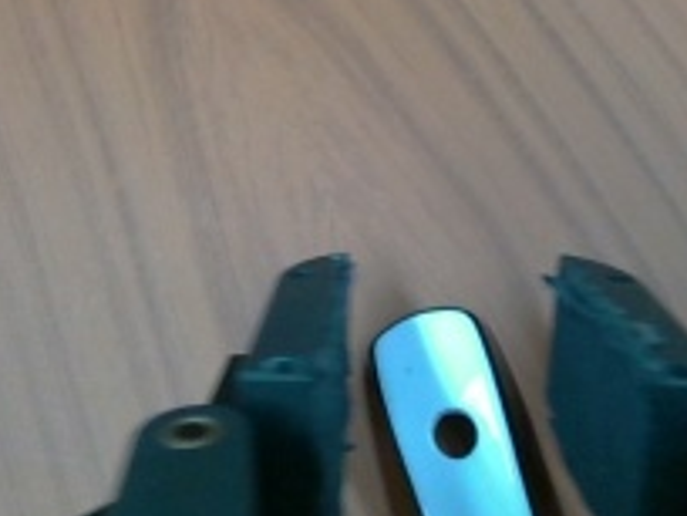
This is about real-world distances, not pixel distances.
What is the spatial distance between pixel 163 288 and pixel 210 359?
0.57 inches

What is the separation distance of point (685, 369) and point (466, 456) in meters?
0.04

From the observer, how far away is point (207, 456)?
0.211 feet

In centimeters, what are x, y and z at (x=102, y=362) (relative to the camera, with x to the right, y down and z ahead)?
(-3.8, 1.7, 11.8)

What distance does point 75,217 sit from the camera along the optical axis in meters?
0.13

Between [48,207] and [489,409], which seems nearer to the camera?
[489,409]

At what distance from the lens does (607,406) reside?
0.07 metres

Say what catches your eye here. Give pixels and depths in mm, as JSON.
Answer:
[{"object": "glossy white utensil handle", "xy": [459, 497], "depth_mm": 97}]

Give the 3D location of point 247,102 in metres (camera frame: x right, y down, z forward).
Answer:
(-0.017, -0.027, 0.130)

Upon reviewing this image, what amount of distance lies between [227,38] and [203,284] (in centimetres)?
4.7

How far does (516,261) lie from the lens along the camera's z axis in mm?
116

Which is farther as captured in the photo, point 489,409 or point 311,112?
point 311,112

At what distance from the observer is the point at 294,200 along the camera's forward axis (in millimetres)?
123

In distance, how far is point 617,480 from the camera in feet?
0.24

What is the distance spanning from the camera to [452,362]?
10.5cm

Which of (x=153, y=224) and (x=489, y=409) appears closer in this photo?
(x=489, y=409)

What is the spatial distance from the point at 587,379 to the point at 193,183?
0.245 ft

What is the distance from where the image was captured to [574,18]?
0.13 meters
